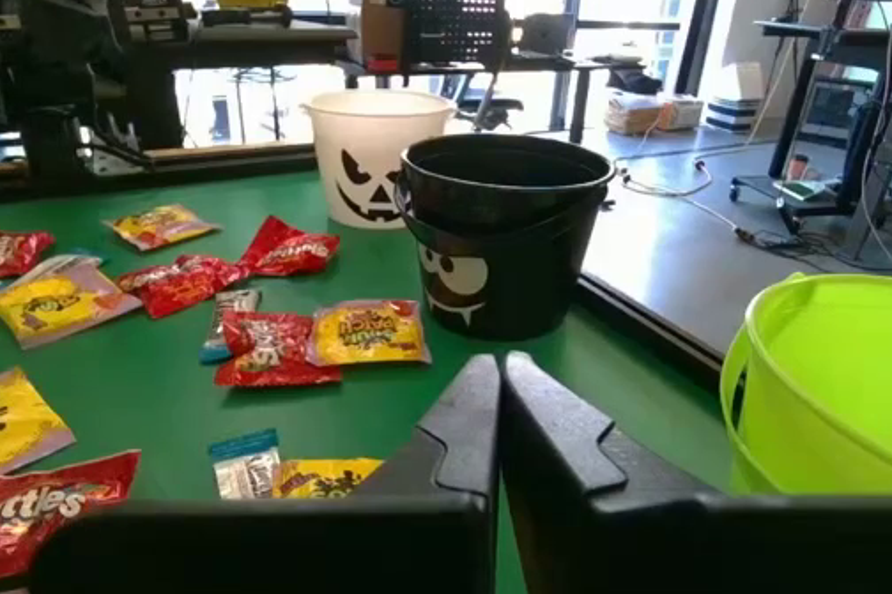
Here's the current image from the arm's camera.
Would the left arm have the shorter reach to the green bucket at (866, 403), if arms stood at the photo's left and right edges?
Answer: no
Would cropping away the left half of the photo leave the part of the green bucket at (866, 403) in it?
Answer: yes
